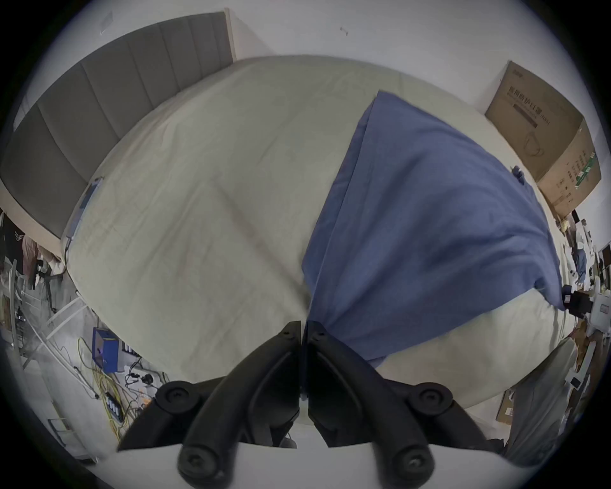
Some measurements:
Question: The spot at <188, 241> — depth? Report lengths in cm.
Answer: 14.6 centimeters

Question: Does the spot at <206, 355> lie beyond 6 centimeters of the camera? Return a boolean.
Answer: true

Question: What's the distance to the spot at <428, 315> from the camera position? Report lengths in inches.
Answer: 5.3 inches

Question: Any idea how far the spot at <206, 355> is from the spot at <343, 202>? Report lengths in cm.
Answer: 18.2 centimeters

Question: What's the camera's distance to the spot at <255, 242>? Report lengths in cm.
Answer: 14.8 centimeters

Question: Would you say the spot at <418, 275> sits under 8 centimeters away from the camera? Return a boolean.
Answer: false

